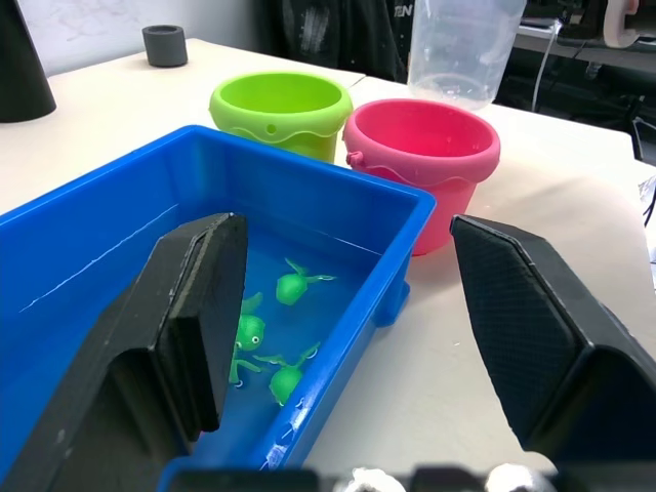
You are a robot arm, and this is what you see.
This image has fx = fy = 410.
Who's closer to the camera, pixel <238, 126> or the toy fish at <290, 289>?
=> The toy fish at <290, 289>.
Say the depth of pixel <331, 176>.
=> Around 25.8 cm.
Checking: how far is pixel <238, 126> from the toy fish at <290, 289>?
=> Around 13.3 cm.
Pixel <357, 456> is how far from the camera?
=> Around 20.1 cm.
How far from the camera would you say pixel <341, 107> is?
=> Around 31.4 cm.
Identify the one closer to the camera: pixel <241, 110> or pixel <502, 309>.
=> Pixel <502, 309>.
distance camera pixel <158, 189>
=> Around 28.6 cm.
Straight-line distance, pixel <502, 309> to pixel <341, 107>?
=> Around 26.9 cm.
